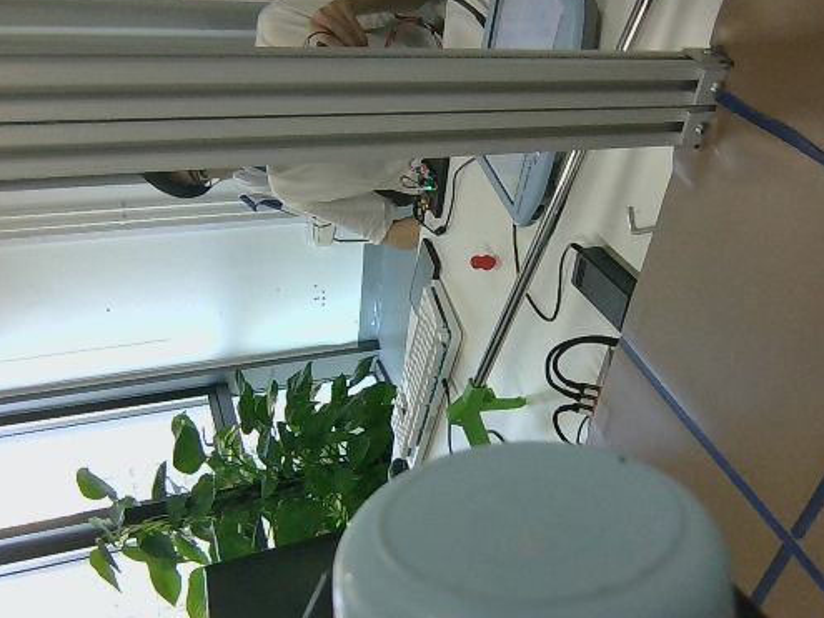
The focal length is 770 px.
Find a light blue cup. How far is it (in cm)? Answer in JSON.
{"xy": [543, 583], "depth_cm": 10.7}
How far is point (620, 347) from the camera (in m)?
0.72
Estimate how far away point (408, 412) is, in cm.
149.0
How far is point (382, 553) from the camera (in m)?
0.12
